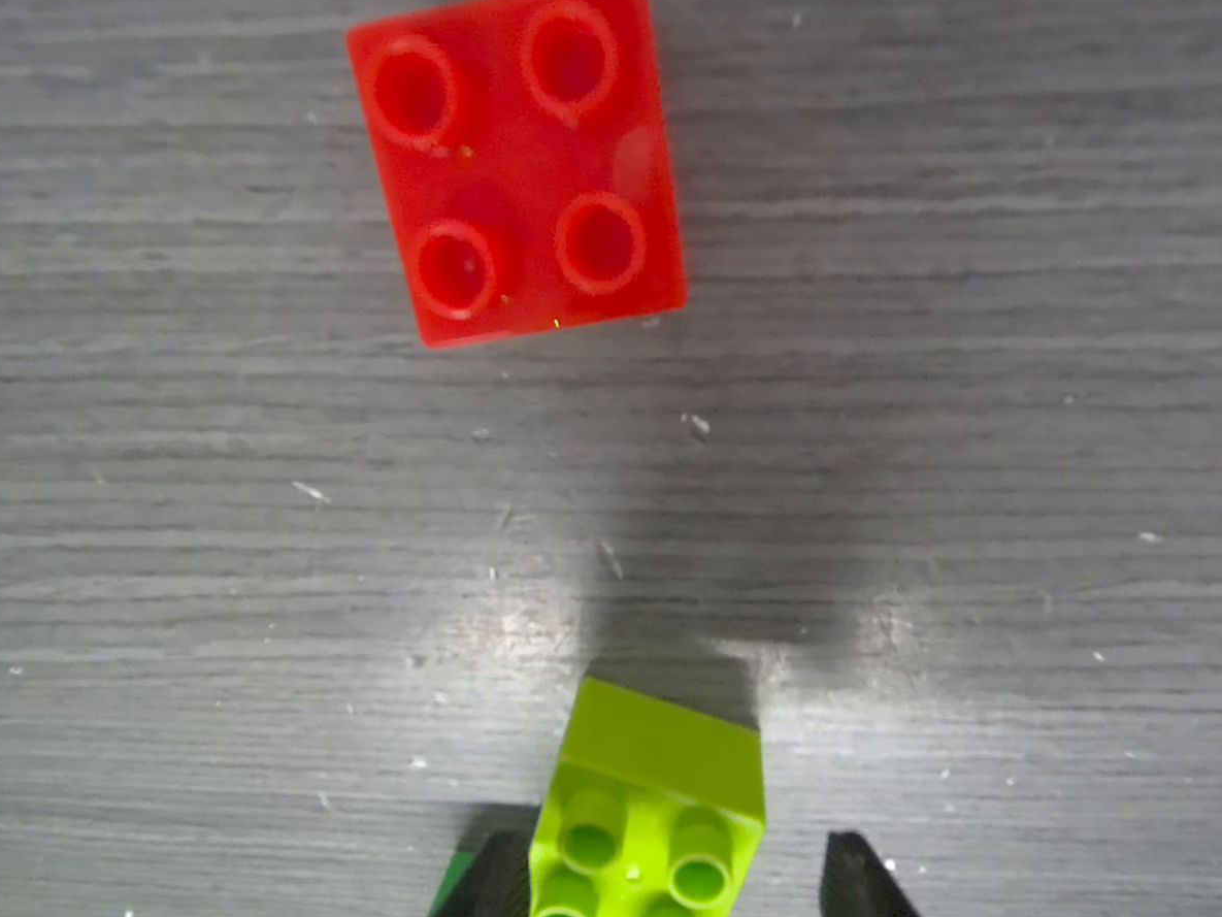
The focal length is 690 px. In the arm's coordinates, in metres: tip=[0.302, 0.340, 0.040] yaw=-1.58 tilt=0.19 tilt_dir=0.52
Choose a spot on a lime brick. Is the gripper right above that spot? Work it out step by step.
Lime brick: at (648, 865)
Going straight down, the gripper lands at: (703, 832)
Error right in the picture ≈ -0.008 m
Error up in the picture ≈ -0.006 m
Picture right, in the arm's axes = (cos(yaw), sin(yaw)) = (cos(-1.58), sin(-1.58)) = (-0.009, -1.000)
Picture up, in the arm's axes = (-sin(yaw), cos(yaw)) = (1.000, -0.009)
Move = error right × picture right + error up × picture up = -0.008 × (-0.009, -1.000) + (-0.006) × (1.000, -0.009) = (-0.006, 0.008) m
New position = tip + move = (0.302, 0.340) + (-0.006, 0.008) = (0.296, 0.348) m
Distance to move = √((-0.006)² + 0.008²) = 0.010 m
Lined up (within 0.02 m)? 0.010 < 0.02, so yes
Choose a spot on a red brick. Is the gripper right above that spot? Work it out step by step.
Red brick: at (518, 157)
Going straight down, the gripper lands at: (703, 832)
Error right in the picture ≈ -0.021 m
Error up in the picture ≈ 0.084 m
Picture right, in the arm's axes = (cos(yaw), sin(yaw)) = (cos(-1.58), sin(-1.58)) = (-0.009, -1.000)
Picture up, in the arm's axes = (-sin(yaw), cos(yaw)) = (1.000, -0.009)
Move = error right × picture right + error up × picture up = -0.021 × (-0.009, -1.000) + 0.084 × (1.000, -0.009) = (0.084, 0.020) m
New position = tip + move = (0.302, 0.340) + (0.084, 0.020) = (0.386, 0.360) m
Distance to move = √(0.084² + 0.020²) = 0.086 m
Lined up (within 0.02 m)? 0.086 ≥ 0.02, so no
